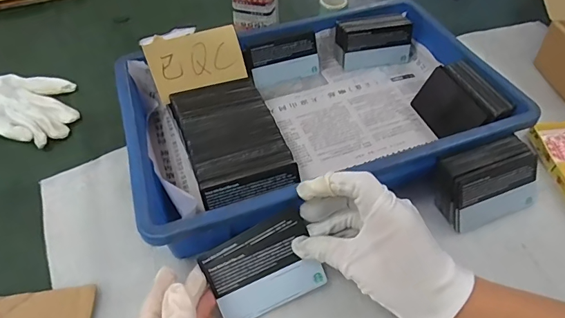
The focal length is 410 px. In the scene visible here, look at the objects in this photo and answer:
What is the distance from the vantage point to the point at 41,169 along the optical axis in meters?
0.437

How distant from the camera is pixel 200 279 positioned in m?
0.315

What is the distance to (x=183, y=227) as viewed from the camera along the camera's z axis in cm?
31.2

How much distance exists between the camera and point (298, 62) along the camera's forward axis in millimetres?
509

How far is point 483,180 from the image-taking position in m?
0.352

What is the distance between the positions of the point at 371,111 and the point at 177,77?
21.3 cm

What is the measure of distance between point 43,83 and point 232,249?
1.147 ft

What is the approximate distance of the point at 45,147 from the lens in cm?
45.3

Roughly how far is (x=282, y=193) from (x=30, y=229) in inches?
9.52

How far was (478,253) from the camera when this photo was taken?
13.79 inches

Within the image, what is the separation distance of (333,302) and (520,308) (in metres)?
0.132

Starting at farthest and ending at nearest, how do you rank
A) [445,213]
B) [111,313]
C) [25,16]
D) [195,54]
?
[25,16]
[195,54]
[445,213]
[111,313]

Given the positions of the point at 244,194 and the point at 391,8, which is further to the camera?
the point at 391,8

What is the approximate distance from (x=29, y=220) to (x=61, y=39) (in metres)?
0.336

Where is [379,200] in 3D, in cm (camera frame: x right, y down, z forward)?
(6.7, 2.8, 28.2)

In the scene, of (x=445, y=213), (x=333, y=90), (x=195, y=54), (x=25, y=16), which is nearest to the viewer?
(x=445, y=213)

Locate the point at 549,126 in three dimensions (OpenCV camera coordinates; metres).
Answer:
(0.295, -0.036, 0.441)

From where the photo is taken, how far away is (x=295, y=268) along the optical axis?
327 millimetres

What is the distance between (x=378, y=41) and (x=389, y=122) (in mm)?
111

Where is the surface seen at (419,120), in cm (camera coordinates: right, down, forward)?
(15.3, -4.3, 45.0)

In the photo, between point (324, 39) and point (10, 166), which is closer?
point (10, 166)

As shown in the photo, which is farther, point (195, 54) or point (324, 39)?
point (324, 39)

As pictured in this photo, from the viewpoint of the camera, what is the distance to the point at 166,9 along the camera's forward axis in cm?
62.4
